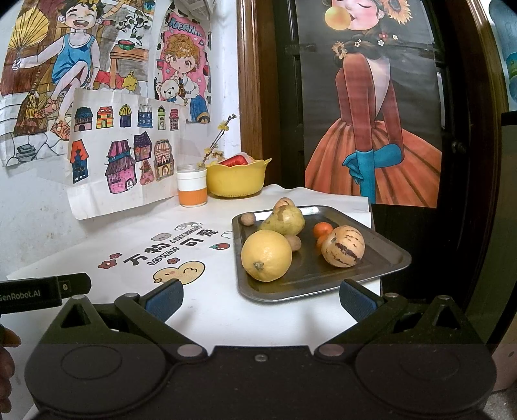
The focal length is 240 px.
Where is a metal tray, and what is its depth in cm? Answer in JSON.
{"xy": [309, 274], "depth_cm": 26.8}
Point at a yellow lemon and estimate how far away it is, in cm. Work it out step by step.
Location: (266, 254)
Opposite edges: (244, 244), (289, 267)
Apparent size = sqrt((289 - 244)**2 + (267 - 244)**2) = 51 px
Physical size ~ 5.3 cm
Depth = focal length * physical size / apparent size = 240 * 5.3 / 51 = 24.9 cm
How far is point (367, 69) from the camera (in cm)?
75.8
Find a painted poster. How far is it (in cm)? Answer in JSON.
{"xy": [374, 67], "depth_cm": 74.6}
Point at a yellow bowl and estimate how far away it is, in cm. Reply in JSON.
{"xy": [239, 180], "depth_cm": 64.5}
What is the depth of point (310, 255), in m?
0.32
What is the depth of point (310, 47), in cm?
79.9
